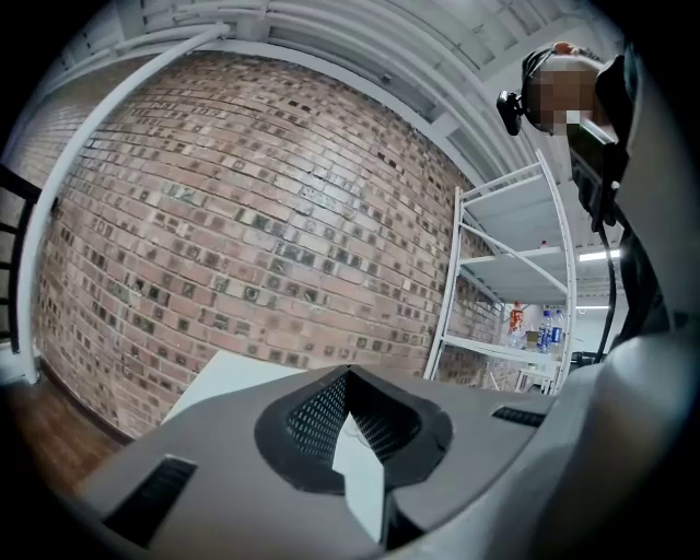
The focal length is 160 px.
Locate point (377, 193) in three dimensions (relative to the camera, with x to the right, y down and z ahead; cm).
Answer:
(13.1, -41.2, 75.6)

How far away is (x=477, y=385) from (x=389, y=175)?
1.857 metres

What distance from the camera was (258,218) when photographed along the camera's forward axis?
1.766ft

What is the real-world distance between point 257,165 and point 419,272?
89.6cm

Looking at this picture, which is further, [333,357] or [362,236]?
[362,236]

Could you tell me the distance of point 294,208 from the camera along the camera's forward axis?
594mm

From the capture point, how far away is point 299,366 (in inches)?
21.92

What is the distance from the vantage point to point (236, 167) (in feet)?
1.663

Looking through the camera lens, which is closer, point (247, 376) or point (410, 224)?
point (247, 376)

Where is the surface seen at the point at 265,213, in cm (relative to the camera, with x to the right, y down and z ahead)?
(-31.8, -23.3, 54.9)

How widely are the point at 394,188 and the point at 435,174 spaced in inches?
18.64

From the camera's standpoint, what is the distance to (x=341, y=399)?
0.282 feet

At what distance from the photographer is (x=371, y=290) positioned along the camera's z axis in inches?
27.56

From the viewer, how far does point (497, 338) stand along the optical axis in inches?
50.82

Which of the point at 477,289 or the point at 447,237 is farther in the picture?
the point at 477,289

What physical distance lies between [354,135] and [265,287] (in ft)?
2.927

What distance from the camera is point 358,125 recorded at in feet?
2.467

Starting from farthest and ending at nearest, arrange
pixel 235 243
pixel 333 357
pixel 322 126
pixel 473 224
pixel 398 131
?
1. pixel 473 224
2. pixel 398 131
3. pixel 322 126
4. pixel 333 357
5. pixel 235 243

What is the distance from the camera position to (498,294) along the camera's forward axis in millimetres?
1097

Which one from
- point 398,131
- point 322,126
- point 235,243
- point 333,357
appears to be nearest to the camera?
point 235,243

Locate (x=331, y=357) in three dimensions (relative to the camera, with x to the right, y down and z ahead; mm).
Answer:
(-76, 317, 610)

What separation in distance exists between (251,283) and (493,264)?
112.3cm

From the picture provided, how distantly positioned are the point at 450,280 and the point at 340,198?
725 millimetres
